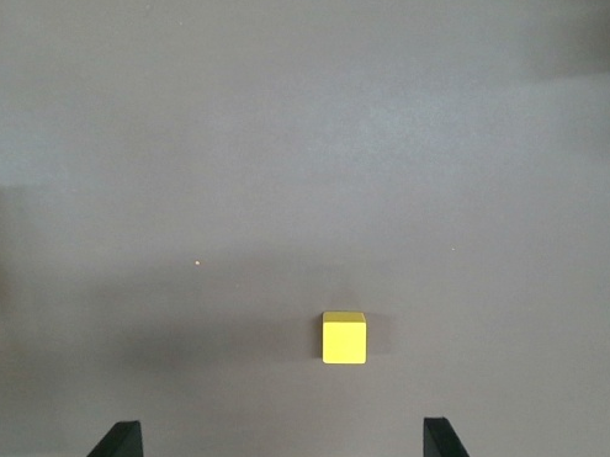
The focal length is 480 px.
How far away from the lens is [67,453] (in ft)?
1.989

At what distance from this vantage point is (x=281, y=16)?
21.76 inches

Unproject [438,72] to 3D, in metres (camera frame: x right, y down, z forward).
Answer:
(0.152, -0.178, 0.550)

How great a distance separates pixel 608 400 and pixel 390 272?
32.2cm

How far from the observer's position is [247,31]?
55.6 cm

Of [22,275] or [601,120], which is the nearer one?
[601,120]

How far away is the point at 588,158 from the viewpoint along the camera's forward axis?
55.1 cm

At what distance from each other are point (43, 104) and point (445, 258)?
50.9 centimetres

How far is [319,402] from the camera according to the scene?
58.9 centimetres

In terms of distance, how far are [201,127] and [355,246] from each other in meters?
0.229

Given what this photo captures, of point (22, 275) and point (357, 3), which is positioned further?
point (22, 275)

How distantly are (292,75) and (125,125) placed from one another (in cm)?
20.5

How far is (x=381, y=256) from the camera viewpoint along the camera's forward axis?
0.571 meters

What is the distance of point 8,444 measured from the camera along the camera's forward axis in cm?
60.9

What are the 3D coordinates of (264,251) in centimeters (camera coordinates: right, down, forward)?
(-4.9, 2.9, 57.6)

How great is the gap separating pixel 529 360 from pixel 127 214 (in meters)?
0.523

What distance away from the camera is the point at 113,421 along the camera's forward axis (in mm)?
600

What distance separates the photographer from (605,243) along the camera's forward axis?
55.8cm

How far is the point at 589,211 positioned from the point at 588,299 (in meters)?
0.108

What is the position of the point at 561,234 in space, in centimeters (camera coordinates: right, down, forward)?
(30.6, 0.8, 56.0)
